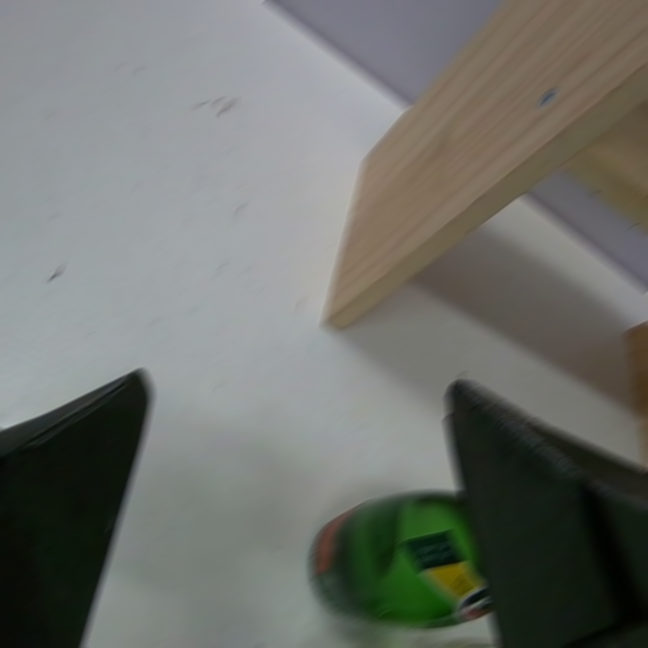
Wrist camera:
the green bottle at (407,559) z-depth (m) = 0.25
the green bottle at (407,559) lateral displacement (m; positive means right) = +0.05
